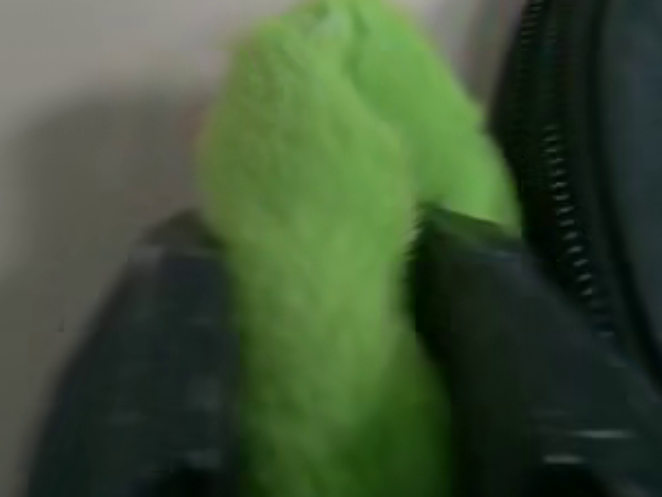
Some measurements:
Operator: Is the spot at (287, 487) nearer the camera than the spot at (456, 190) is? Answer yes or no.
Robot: Yes
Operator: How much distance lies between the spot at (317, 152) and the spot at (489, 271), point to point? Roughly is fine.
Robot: Around 2 cm
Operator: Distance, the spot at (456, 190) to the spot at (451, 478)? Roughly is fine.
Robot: Around 4 cm
